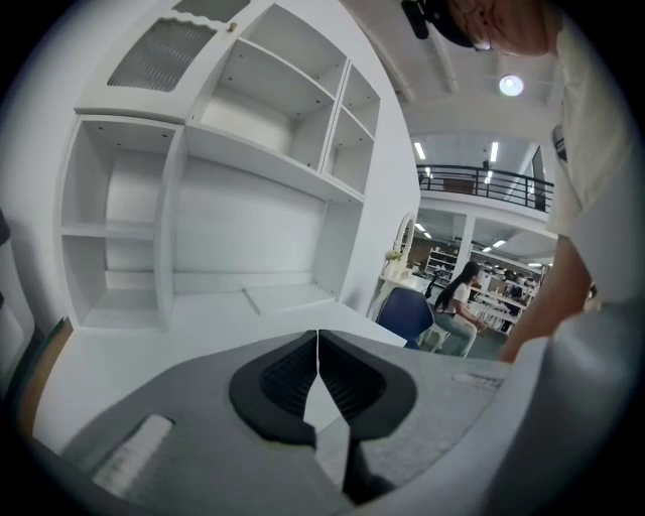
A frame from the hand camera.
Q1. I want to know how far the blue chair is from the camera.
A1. 1.01 m.

